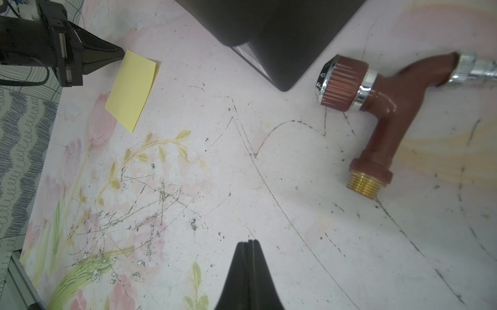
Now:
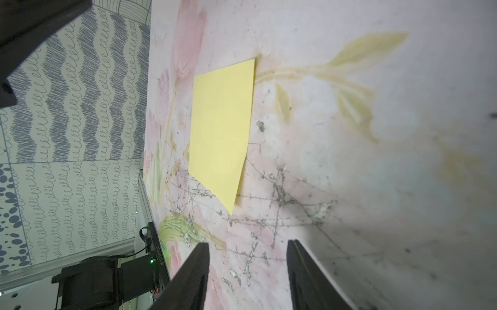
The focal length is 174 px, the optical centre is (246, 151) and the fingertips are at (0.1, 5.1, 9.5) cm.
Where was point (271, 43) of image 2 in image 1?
[156, 129]
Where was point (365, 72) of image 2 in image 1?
[184, 141]
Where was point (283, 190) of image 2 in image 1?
[164, 192]
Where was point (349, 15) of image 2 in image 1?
[179, 123]
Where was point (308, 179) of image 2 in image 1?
[172, 182]
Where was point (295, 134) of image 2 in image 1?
[167, 165]
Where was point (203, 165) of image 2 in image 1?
[116, 201]
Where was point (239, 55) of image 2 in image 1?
[140, 134]
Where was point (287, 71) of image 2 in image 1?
[162, 141]
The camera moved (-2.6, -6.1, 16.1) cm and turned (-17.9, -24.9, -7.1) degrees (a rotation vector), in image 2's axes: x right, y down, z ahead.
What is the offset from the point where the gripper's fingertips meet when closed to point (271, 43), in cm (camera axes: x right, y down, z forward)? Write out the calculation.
In image 1: (156, 129)
Lens distortion: small
With the camera's turn undone = (156, 129) rotated by (17.9, 24.9, 7.1) degrees = (241, 68)
Disparity in x = 241 - 271 = -30 px
Pixels from centre = 241 - 246 = -5 px
Depth = (focal length * move right - pixels from centre * move ahead) / disparity = (174 * (-2.6) - (-5) * 16.1) / (-30) = (-452.4 - (-80.5)) / (-30) = -371.9 / (-30) = 12.4 cm
Right of the camera ≈ 1.8 cm
Down from the camera ≈ -7.2 cm
From the fingertips = (right, down, depth) - fingertips = (1.8, -7.2, 12.4) - (0.1, 5.1, 9.5) = (1.7, -12.3, 2.9) cm
Between the fingers? no
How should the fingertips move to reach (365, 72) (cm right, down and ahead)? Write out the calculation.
In image 1: (184, 141)
Lens distortion: small
With the camera's turn undone = (184, 141) rotated by (17.9, 24.9, 7.1) degrees = (266, 82)
Disparity in x = 266 - 365 = -99 px
Pixels from centre = 266 - 246 = 20 px
Depth = (focal length * move right - pixels from centre * move ahead) / disparity = (174 * (-2.6) - 20 * 16.1) / (-99) = (-452.4 - 322) / (-99) = -774.4 / (-99) = 7.8 cm
Right of the camera ≈ 5.4 cm
Down from the camera ≈ -3.3 cm
From the fingertips = (right, down, depth) - fingertips = (5.4, -3.3, 7.8) - (0.1, 5.1, 9.5) = (5.3, -8.4, -1.7) cm
Between the fingers? no
